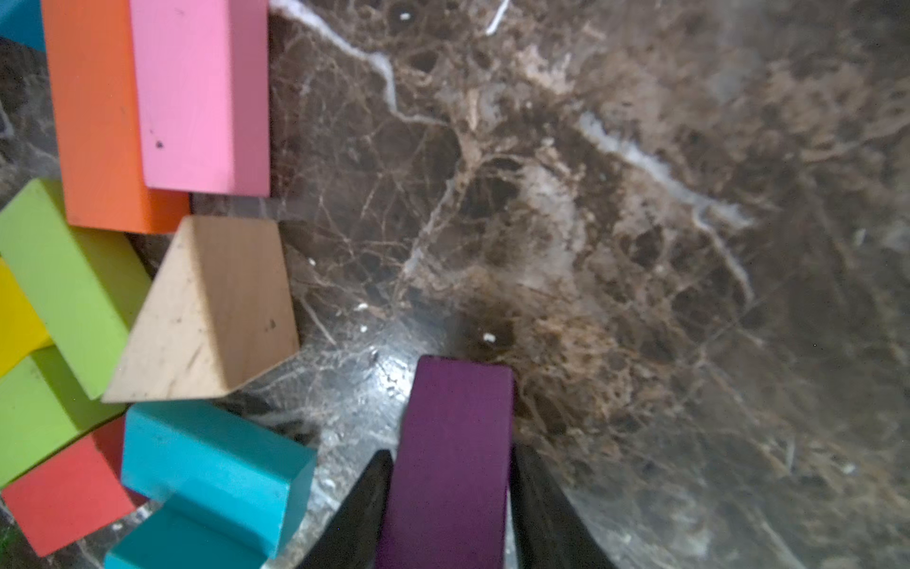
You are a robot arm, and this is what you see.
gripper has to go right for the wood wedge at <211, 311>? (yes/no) No
